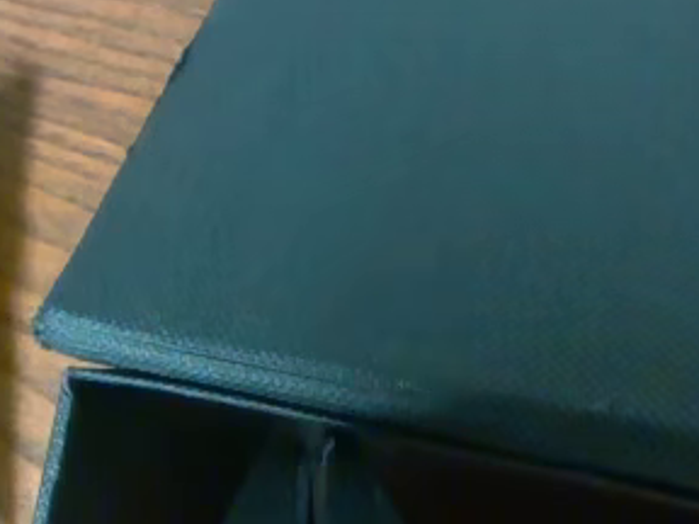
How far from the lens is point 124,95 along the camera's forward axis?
19.4cm

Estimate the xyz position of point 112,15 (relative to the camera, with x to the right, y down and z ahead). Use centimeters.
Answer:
(-6.2, -6.4, 19.9)

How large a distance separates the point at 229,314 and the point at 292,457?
17 mm

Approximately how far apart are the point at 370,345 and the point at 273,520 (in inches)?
0.83

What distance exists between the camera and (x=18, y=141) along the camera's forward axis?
200mm

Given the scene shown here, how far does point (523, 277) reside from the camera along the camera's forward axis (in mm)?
88

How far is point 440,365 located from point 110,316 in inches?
1.53

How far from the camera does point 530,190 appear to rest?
9.3cm

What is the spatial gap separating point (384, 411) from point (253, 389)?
0.049ft

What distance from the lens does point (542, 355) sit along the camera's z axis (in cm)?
8.4

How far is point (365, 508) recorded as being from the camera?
0.250 ft

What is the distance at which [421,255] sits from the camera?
91mm

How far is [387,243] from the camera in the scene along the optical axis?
0.301ft

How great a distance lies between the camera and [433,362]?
0.084 metres

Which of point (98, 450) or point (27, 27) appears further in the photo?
point (27, 27)

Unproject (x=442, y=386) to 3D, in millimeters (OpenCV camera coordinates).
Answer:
(9, 13, 83)

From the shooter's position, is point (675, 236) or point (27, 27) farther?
point (27, 27)

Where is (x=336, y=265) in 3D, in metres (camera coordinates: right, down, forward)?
(-0.002, 0.000, 0.091)

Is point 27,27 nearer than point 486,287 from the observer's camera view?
No
